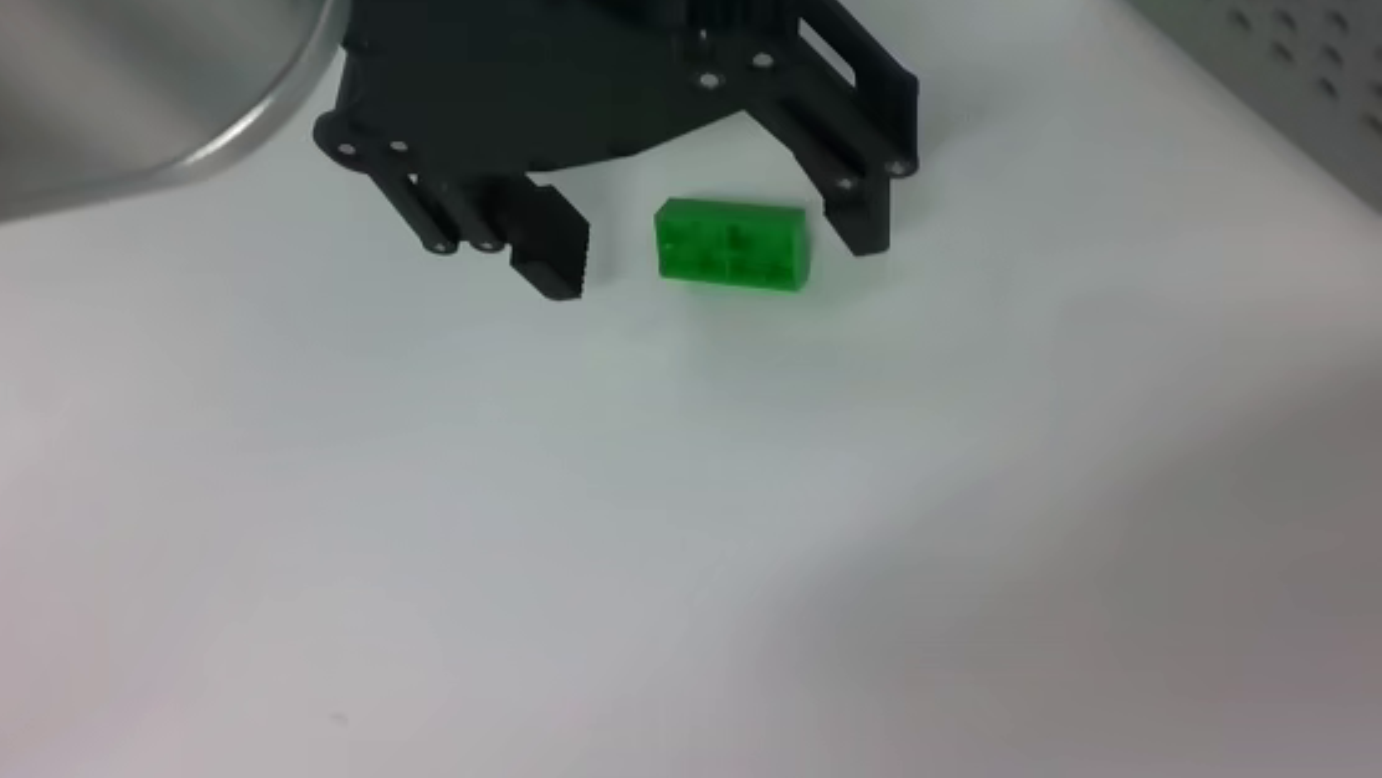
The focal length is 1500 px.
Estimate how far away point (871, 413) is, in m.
0.30
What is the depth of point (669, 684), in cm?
28.9
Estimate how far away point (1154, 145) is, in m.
0.31
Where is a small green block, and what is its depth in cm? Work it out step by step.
Location: (734, 242)
Opposite edges: (655, 236), (808, 250)
Apparent size = √((808 − 655)² + (250 − 236)²) = 154 px
True size ≈ 3.4 cm
Distance from the camera = focal length × true size / apparent size = 1500 × 3.4 / 154 = 33.1 cm
